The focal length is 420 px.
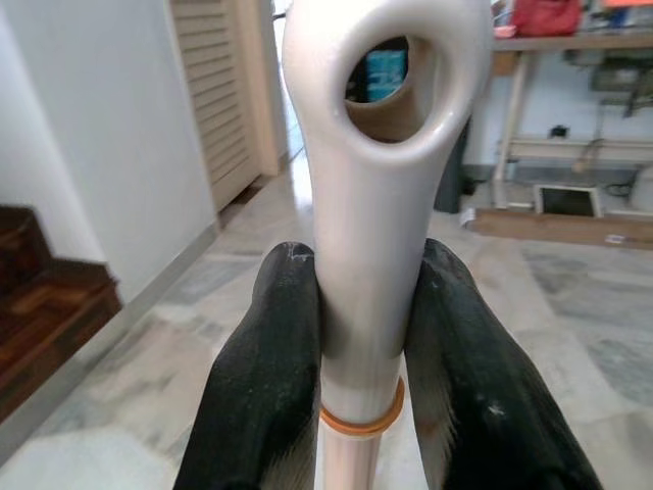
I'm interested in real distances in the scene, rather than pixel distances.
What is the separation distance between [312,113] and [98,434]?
1152mm

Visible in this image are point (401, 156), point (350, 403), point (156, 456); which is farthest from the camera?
point (156, 456)

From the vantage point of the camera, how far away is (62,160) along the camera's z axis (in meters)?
1.01

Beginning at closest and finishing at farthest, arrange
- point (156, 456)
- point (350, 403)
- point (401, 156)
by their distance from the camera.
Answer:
point (401, 156) < point (350, 403) < point (156, 456)

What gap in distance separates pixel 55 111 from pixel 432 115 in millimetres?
1172

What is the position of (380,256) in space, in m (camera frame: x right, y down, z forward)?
(0.009, 0.002, 0.072)

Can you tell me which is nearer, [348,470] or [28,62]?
[348,470]

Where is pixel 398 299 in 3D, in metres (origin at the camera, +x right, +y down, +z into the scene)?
(0.013, 0.011, 0.081)

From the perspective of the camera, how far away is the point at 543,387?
0.219ft

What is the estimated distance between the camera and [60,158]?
1.01 meters

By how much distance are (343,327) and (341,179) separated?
0.108 feet

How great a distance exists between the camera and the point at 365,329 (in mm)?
84

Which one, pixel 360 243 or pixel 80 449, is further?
pixel 80 449

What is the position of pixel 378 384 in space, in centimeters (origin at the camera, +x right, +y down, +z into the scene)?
(1.1, 3.3, 9.8)

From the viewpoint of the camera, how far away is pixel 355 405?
0.10 meters

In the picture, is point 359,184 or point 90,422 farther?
point 90,422

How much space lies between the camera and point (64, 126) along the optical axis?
1.01 m

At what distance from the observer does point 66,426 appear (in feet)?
3.25

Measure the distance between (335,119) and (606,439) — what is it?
1.13m

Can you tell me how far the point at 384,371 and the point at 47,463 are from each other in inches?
44.59

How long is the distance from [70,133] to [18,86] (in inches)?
5.29

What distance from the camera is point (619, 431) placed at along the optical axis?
918 millimetres

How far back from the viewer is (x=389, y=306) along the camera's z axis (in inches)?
3.18
